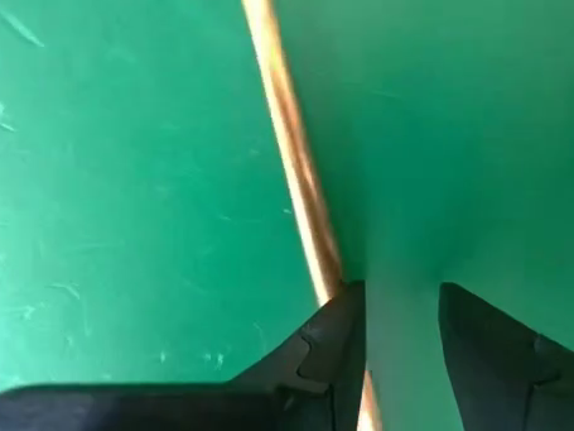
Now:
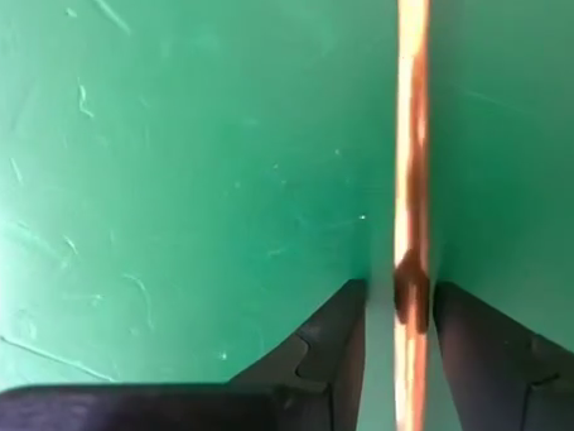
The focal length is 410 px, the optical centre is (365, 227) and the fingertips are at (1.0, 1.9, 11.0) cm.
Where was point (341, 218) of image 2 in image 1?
[265, 213]
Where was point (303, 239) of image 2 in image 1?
[230, 237]
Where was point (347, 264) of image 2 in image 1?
[280, 258]
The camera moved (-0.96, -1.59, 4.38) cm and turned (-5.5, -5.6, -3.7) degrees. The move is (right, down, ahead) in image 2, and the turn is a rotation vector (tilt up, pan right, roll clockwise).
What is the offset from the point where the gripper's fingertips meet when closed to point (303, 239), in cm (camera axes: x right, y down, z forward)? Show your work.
Same point in image 1: (230, 237)
Lens distortion: small
Corrected for the turn = (230, 237) rotated by (5.5, 5.6, 3.7) degrees = (274, 191)
Parallax in y = 191 - 239 = -48 px
Pixels from centre = 191 - 227 = -36 px
Depth = (focal length * move down - pixels from centre * move ahead) / parallax = (410 * (-1.59) - (-36) * 4.38) / (-48) = (-651.9 - (-157.68)) / (-48) = -494.22 / (-48) = 10.3 cm
Right of the camera = (x - centre x) * depth / focal length = (303 - 365) * 10.3 / 410 = -1.6 cm
Down from the camera = (y - centre y) * depth / focal length = (239 - 227) * 10.3 / 410 = 0.3 cm
Offset = (right, down, depth) - fingertips = (-1.6, 0.3, 10.3) - (1.0, 1.9, 11.0) = (-2.6, -1.6, -0.7) cm
Between the fingers? maybe
